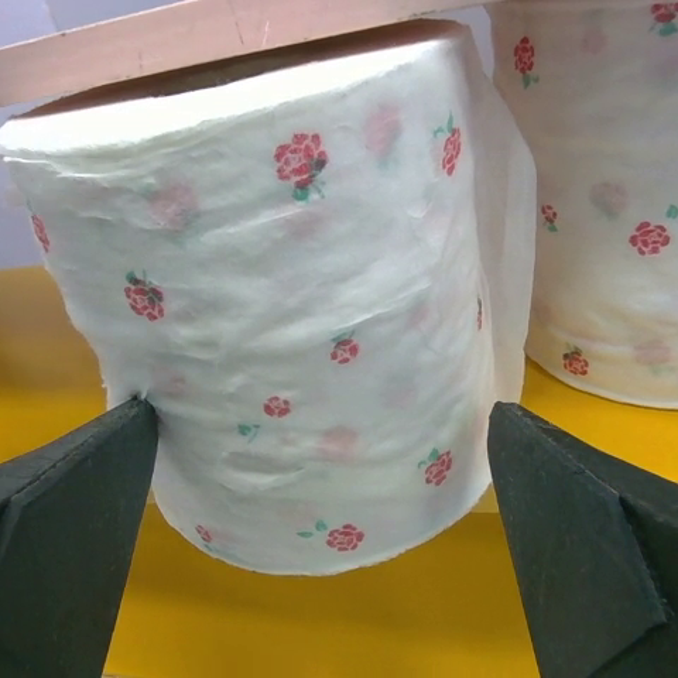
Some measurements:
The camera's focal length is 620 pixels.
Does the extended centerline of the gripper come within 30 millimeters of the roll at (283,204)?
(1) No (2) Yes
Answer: (1) No
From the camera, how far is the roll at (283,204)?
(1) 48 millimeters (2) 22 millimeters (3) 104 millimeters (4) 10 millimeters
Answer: (3) 104 millimeters
